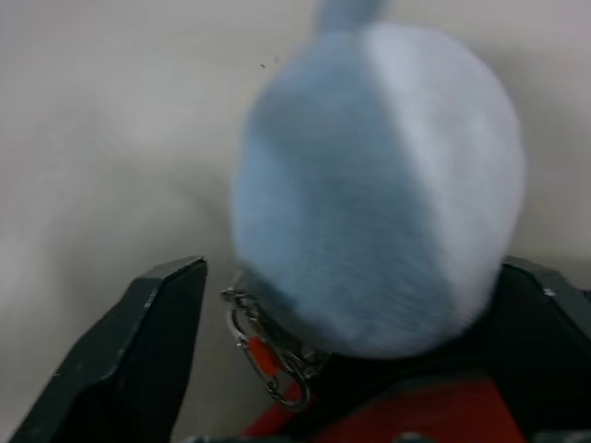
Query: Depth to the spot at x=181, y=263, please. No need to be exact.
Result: 9 centimetres
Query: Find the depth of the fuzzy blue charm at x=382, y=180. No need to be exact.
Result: 7 centimetres
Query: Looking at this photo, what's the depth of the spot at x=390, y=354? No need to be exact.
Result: 8 centimetres
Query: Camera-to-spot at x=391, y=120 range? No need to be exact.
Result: 8 centimetres
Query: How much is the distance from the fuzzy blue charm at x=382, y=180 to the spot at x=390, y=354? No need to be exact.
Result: 3 centimetres
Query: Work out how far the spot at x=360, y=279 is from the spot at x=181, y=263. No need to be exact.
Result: 4 centimetres
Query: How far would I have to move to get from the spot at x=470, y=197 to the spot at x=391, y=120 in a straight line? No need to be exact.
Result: 2 centimetres
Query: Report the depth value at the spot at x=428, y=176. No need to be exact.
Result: 8 centimetres
